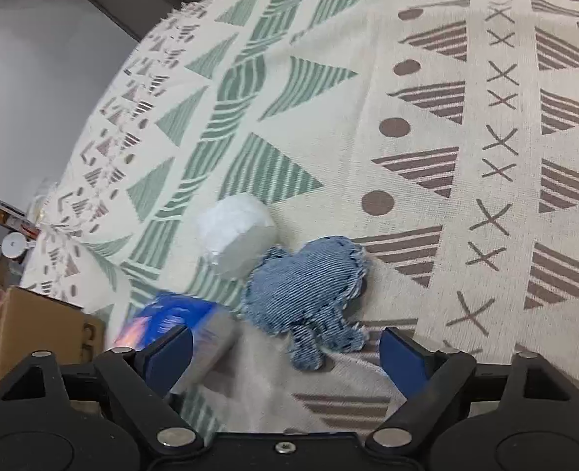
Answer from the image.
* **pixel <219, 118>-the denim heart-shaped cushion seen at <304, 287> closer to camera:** The denim heart-shaped cushion seen at <304, 287>.
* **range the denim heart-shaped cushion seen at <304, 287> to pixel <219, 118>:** 19.8 cm.
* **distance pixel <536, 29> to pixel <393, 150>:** 13.0 cm.
